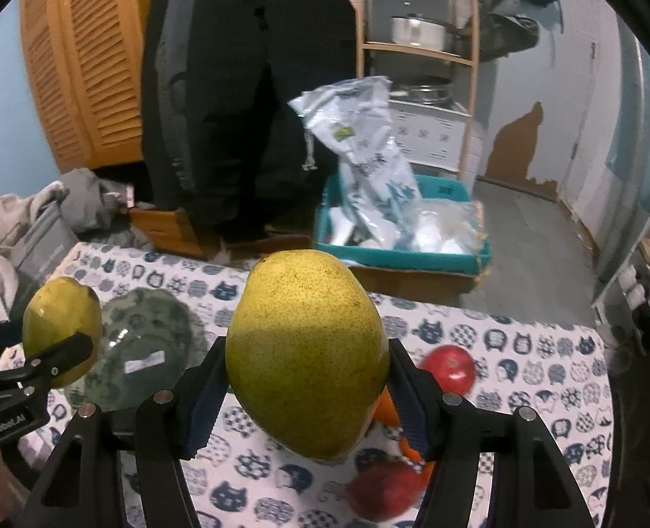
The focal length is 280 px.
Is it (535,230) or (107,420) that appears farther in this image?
(535,230)

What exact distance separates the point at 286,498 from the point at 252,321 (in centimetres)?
26.1

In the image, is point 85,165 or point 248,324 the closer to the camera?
point 248,324

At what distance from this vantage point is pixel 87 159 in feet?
2.281

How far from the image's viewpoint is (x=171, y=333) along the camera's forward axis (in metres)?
0.367

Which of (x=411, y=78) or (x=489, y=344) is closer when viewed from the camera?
(x=489, y=344)

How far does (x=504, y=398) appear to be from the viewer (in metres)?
0.287

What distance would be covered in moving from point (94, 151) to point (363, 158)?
0.923 metres

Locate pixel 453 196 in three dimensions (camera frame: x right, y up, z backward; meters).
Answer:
(0.334, 0.175, -0.652)

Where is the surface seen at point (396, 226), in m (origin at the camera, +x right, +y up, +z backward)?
(0.146, 0.076, -0.551)

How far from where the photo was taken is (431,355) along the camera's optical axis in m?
0.296

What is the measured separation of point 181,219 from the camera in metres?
0.820

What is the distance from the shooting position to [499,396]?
0.952 ft

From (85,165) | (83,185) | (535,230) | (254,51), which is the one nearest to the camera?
(254,51)

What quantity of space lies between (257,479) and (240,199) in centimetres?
56.4

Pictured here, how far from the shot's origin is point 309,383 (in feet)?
0.253

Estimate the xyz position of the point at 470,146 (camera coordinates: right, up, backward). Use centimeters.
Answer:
(56.1, 45.0, -89.4)

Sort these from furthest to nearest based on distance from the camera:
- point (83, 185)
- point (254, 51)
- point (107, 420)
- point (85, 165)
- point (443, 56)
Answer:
point (85, 165) > point (83, 185) > point (443, 56) > point (254, 51) > point (107, 420)

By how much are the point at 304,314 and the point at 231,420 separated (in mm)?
257

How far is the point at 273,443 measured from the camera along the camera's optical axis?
0.258 metres

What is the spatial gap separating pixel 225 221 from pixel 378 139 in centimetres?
39.4

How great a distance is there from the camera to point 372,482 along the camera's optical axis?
192 millimetres

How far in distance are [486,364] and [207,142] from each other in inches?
24.06
